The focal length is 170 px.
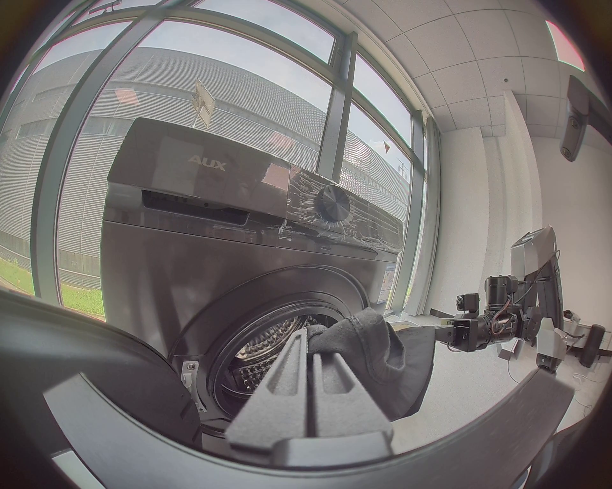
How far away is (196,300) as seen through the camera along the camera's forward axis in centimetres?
17.2

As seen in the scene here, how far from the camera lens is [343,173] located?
1.09 metres

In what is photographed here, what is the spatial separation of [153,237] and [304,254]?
0.20 m

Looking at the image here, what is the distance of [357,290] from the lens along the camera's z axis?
346 mm

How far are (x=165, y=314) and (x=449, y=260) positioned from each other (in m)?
2.53

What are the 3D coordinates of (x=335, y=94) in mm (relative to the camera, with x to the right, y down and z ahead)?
(225, -1101, 947)

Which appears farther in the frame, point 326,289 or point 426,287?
point 426,287

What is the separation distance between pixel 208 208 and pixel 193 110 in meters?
0.87

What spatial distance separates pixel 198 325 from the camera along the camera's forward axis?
177 millimetres

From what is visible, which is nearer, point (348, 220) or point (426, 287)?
point (348, 220)

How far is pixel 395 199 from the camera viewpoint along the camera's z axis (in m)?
1.57

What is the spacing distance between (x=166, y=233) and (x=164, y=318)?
10.3 cm

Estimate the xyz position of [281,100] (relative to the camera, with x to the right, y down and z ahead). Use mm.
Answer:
(-146, -892, 825)

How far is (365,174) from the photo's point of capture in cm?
123.6

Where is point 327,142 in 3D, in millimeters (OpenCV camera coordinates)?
(145, -671, 980)

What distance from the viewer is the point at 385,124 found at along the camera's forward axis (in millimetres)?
1250

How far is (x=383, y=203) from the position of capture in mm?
1455

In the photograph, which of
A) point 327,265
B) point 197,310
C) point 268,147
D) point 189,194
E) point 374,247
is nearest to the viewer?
point 189,194

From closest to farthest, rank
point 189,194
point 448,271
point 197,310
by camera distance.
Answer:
point 189,194, point 197,310, point 448,271

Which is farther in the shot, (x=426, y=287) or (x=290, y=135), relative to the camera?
(x=426, y=287)

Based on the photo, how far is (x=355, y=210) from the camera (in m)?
0.30

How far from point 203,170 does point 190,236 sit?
74 millimetres

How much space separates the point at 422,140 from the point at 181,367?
284.4 cm
